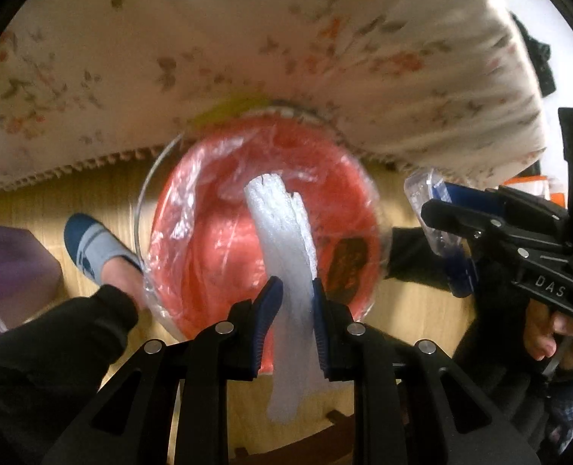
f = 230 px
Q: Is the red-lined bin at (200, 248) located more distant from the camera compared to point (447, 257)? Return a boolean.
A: True
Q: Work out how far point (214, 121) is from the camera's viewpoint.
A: It's about 224 millimeters away.
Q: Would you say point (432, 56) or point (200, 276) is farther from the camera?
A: I think point (200, 276).
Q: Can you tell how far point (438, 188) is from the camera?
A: It's roughly 133 millimeters from the lens.
